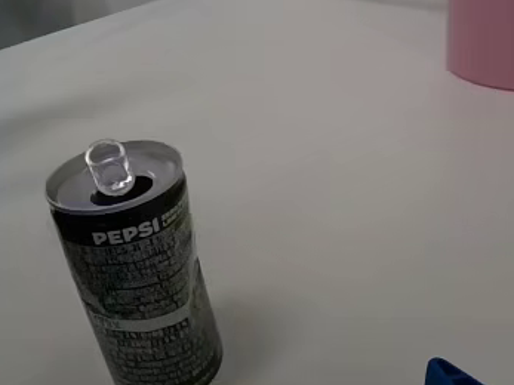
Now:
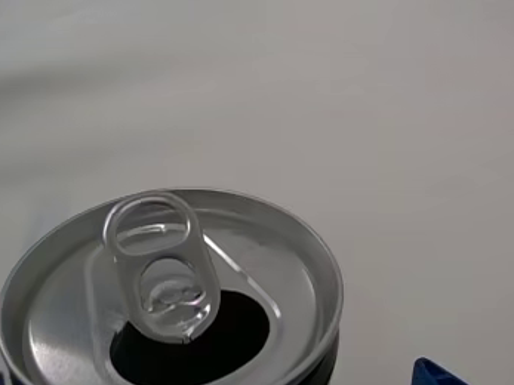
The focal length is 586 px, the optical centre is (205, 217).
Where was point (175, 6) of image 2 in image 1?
[153, 45]
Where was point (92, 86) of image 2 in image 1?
[89, 114]
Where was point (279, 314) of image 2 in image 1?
[155, 179]
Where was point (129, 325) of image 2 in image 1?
[98, 191]
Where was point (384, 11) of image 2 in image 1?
[317, 33]
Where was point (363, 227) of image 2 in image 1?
[275, 186]
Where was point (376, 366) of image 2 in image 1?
[271, 260]
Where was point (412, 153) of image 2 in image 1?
[317, 136]
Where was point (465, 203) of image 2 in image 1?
[347, 164]
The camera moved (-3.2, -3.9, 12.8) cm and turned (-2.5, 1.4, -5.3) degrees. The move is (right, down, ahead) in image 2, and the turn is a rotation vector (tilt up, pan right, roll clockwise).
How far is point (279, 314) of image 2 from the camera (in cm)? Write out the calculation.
Same point in image 1: (155, 179)
Lens distortion: small
With the camera's turn undone = (155, 179) rotated by (2.5, -1.4, 5.3) degrees = (145, 148)
Disparity in y = 148 - 314 = -166 px
Pixels from centre = 148 - 217 = -69 px
Depth = (focal length * move down - pixels from centre * move ahead) / disparity = (586 * (-3.9) - (-69) * 12.8) / (-166) = (-2285.4 - (-883.2)) / (-166) = -1402.2 / (-166) = 8.4 cm
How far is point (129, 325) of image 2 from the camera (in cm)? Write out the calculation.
Same point in image 1: (98, 191)
Lens distortion: small
With the camera's turn undone = (98, 191) rotated by (2.5, -1.4, 5.3) degrees = (87, 155)
Disparity in y = 155 - 325 = -170 px
Pixels from centre = 155 - 217 = -62 px
Depth = (focal length * move down - pixels from centre * move ahead) / disparity = (586 * (-3.9) - (-62) * 12.8) / (-170) = (-2285.4 - (-793.6)) / (-170) = -1491.8 / (-170) = 8.8 cm
